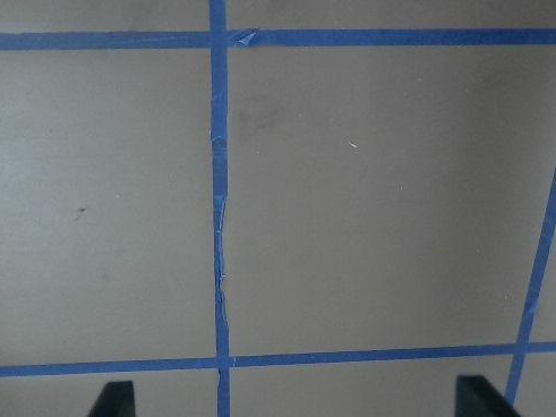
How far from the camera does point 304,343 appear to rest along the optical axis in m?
0.406

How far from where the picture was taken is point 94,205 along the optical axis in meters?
0.345

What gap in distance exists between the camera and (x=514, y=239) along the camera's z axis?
393mm

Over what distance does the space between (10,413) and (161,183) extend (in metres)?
0.226

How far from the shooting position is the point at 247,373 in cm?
41.1

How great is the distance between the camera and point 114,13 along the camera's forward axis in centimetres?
30.2

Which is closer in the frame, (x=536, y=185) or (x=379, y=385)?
(x=536, y=185)

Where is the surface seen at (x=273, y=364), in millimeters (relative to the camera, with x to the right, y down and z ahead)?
(-4, 121, 410)

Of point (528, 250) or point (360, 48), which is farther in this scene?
point (528, 250)

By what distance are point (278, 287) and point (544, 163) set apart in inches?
8.04

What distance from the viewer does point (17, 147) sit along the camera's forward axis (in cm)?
32.4

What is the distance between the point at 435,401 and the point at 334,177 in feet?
0.721

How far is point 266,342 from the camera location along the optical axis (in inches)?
15.83

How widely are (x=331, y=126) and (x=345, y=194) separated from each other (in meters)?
0.049

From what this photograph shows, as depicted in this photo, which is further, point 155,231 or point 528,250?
point 528,250

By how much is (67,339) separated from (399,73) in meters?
0.298

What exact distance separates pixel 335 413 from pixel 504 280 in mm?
170

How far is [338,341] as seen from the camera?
0.409 meters

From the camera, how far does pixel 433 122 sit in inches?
13.82

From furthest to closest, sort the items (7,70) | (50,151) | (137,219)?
(137,219) → (50,151) → (7,70)

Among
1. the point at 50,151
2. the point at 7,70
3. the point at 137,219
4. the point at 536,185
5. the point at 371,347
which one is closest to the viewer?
the point at 7,70

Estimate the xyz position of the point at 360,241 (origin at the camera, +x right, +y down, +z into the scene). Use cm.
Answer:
(5.9, 2.4, 37.9)

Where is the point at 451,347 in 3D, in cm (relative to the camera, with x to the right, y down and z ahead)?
(13.7, 11.0, 42.4)
